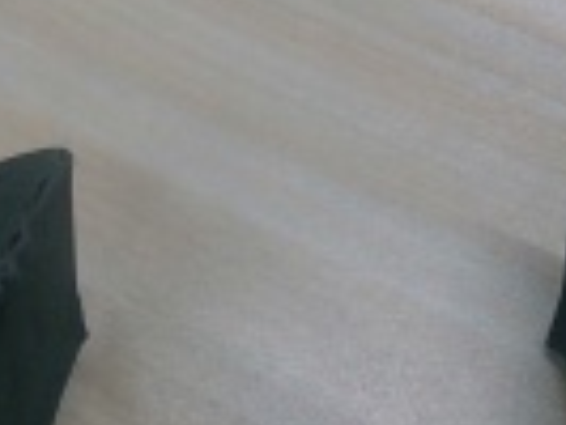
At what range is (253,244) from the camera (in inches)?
4.80

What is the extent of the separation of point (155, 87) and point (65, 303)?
0.047m

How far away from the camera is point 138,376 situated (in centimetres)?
11.4

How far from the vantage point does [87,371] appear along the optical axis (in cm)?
11.5

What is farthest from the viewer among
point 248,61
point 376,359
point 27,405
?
point 248,61

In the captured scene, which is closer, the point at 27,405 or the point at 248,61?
the point at 27,405

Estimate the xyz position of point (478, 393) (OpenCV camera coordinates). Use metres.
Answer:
(0.023, 0.021, 0.111)

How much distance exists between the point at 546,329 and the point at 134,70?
0.068 meters

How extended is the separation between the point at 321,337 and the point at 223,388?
0.013 m

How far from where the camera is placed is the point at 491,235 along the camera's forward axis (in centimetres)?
12.1

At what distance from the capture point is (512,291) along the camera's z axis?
0.117 metres

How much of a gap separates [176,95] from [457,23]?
0.140 feet

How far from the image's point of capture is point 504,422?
4.31 inches

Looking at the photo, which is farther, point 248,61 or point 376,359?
point 248,61

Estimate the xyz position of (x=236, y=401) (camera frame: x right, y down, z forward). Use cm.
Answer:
(-0.6, 2.2, 11.2)

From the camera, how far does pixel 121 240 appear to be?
123 mm

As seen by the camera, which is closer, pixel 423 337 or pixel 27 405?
pixel 27 405

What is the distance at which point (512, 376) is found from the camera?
0.112 meters

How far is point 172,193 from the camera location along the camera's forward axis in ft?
0.413

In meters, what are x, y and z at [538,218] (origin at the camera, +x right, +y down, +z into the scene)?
(0.033, 0.001, 0.121)

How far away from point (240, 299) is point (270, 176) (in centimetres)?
1.8

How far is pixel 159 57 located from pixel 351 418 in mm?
60

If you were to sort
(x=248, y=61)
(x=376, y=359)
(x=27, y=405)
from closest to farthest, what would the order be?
1. (x=27, y=405)
2. (x=376, y=359)
3. (x=248, y=61)
